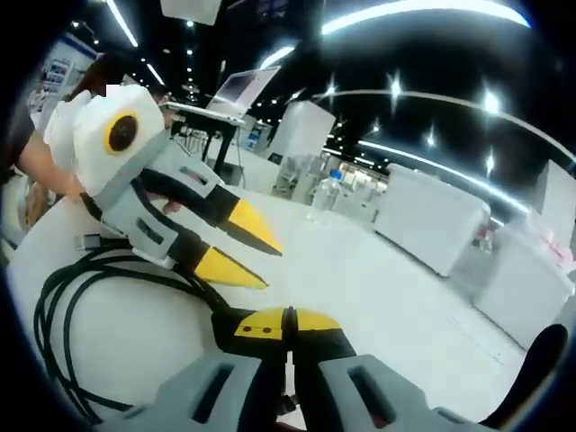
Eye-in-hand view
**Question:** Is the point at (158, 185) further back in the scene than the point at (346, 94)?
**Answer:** no

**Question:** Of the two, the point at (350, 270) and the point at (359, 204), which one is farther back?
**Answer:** The point at (359, 204) is the farther one.

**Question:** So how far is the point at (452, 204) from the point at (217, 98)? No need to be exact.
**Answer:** ~98 centimeters

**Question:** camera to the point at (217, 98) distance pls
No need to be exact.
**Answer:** 66 centimeters or so.

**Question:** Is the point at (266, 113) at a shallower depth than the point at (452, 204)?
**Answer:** no

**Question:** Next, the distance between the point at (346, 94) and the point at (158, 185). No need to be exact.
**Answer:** approx 426 centimeters

